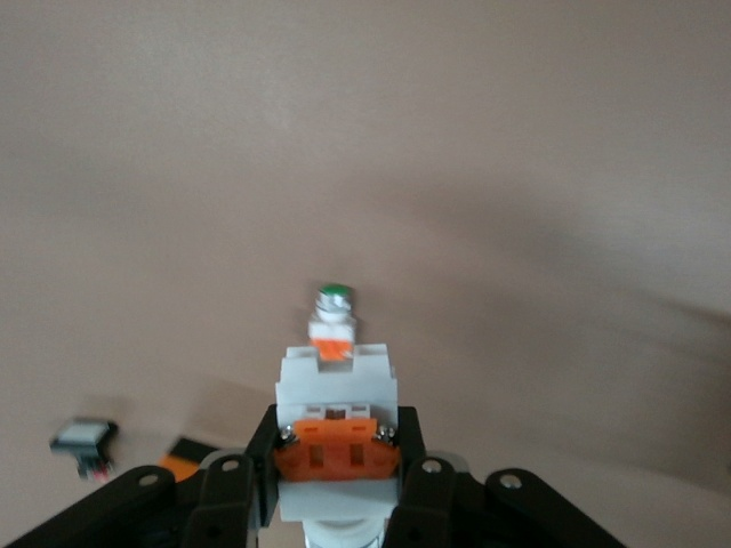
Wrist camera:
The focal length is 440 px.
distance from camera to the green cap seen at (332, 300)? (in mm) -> 383
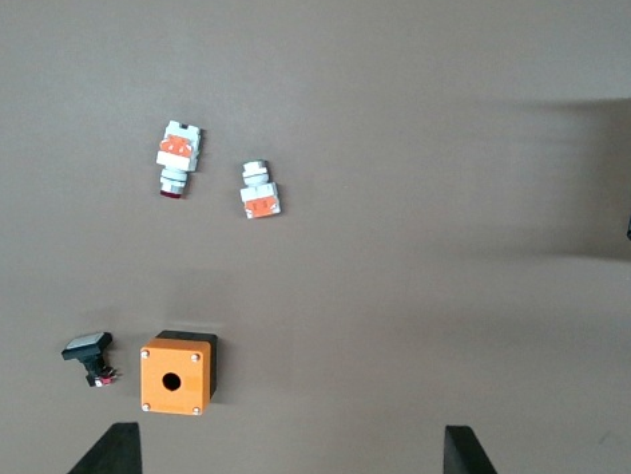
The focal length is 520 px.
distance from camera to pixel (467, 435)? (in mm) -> 138
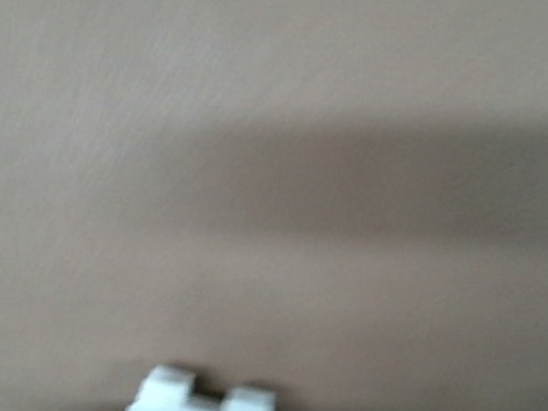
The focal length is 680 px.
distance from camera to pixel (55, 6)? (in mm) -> 180
